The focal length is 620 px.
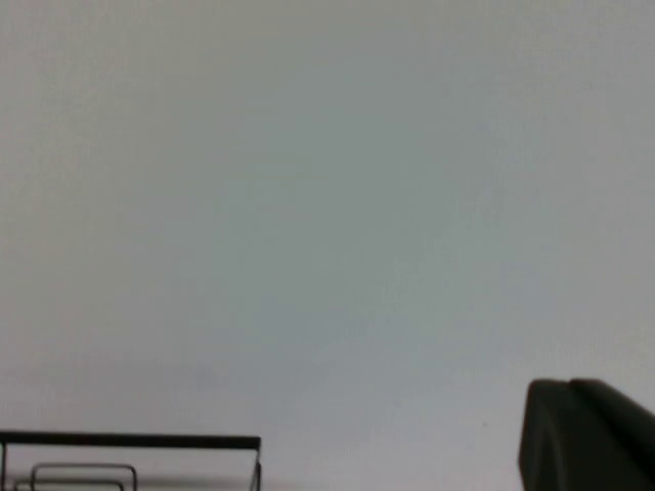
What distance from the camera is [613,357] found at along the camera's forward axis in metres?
0.45

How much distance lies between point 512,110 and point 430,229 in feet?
0.31

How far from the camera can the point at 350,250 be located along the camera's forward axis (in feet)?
1.42

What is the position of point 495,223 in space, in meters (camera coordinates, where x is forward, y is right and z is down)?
(0.429, 0.117, -0.024)

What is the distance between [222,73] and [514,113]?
19.6 centimetres

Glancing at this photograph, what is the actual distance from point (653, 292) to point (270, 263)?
26.9 cm

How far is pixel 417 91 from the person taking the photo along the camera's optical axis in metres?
0.41

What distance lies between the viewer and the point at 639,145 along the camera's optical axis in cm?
42.2

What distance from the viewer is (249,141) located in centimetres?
41.9

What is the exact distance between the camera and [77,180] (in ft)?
1.39

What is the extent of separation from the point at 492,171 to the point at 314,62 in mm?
140

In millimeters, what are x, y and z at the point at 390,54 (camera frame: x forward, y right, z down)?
(411, 43, -135)

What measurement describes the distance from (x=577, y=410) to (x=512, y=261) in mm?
347

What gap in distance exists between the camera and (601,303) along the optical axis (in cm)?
44.0

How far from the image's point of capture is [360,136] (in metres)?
0.42

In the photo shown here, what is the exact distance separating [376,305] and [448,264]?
5.8 cm

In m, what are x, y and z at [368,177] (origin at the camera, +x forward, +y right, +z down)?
(0.423, 0.030, -0.056)

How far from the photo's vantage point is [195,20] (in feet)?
1.34
